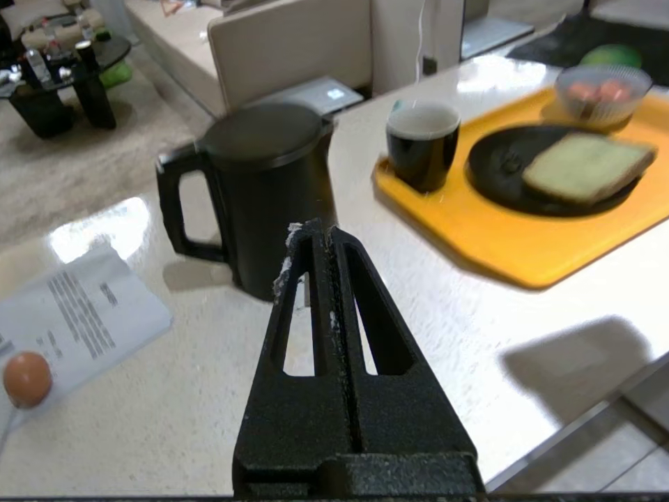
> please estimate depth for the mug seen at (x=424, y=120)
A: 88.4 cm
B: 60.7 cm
B
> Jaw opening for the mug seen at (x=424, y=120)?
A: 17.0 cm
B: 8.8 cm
B
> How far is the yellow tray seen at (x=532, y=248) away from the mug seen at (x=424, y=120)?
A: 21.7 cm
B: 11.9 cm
A
